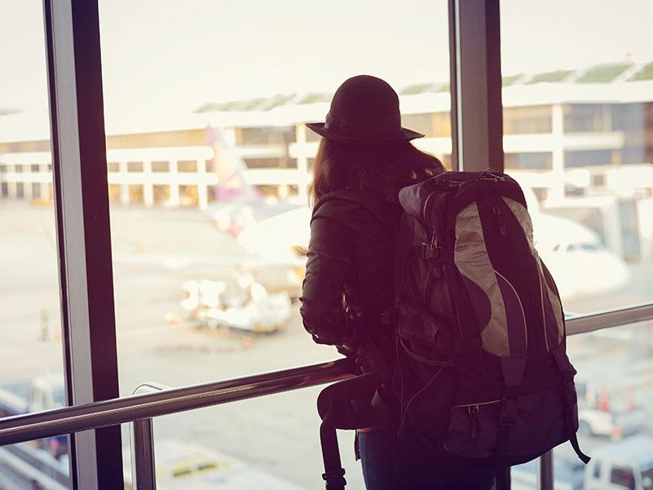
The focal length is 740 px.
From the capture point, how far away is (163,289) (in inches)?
206

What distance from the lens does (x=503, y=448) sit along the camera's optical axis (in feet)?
4.22

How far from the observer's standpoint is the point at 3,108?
2.00 meters

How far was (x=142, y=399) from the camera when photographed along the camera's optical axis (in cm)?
141

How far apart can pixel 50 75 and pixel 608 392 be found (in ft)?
26.0

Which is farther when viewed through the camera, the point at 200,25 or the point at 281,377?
the point at 200,25

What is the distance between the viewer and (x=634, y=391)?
8.34 metres

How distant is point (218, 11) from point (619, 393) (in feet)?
21.9

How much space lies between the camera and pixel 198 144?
122 inches

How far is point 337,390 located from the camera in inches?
57.3

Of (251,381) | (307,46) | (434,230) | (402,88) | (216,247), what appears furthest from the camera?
(216,247)

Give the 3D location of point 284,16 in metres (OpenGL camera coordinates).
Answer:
(-0.18, 1.01, -3.30)

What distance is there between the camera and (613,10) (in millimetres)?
3796

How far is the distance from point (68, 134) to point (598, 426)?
276 inches

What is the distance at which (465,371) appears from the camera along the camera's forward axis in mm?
1282

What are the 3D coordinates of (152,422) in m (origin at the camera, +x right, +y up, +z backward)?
(-0.35, -0.36, -1.51)

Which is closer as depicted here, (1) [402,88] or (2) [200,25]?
(1) [402,88]

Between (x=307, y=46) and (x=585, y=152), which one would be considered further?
(x=585, y=152)

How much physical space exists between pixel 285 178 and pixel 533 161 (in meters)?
1.49

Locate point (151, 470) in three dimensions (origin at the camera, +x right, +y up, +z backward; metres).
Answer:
(-0.35, -0.45, -1.49)

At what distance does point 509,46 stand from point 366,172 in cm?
144

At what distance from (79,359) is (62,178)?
0.43m

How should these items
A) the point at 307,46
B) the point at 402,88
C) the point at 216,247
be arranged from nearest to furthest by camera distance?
1. the point at 402,88
2. the point at 307,46
3. the point at 216,247
